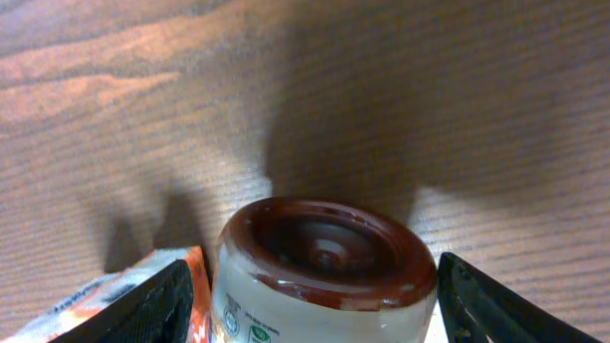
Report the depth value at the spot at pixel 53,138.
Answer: It's about 15.4 cm away.
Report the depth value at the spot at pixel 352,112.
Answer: It's about 12.4 cm away.
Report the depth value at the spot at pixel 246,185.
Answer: It's about 13.9 cm away.
